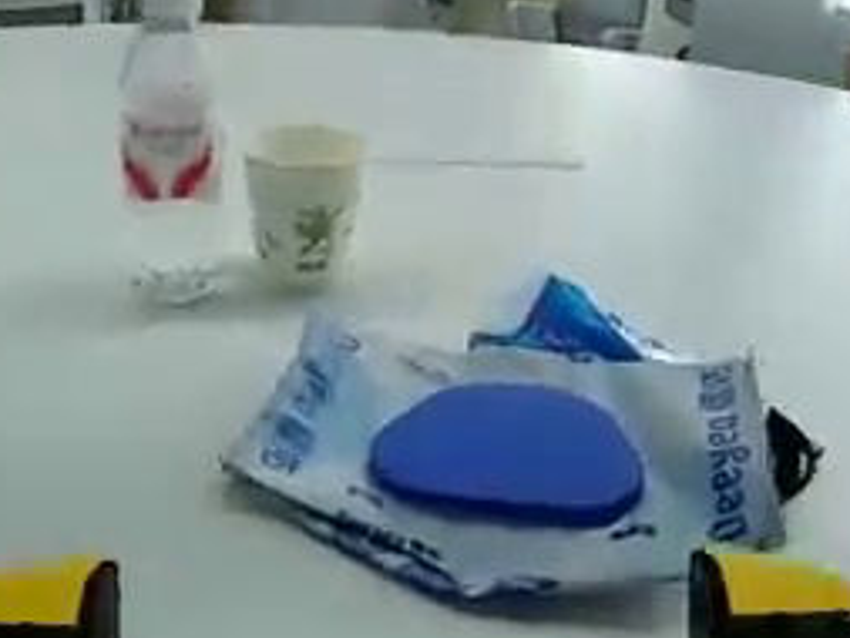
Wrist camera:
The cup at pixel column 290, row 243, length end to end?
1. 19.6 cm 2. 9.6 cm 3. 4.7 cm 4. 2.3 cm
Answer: 2.
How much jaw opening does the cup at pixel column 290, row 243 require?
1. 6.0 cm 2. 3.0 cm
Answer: 1.
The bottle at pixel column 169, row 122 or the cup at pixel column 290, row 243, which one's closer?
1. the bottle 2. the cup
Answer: 1.
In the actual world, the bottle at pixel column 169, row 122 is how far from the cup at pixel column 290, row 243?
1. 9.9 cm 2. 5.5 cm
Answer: 1.
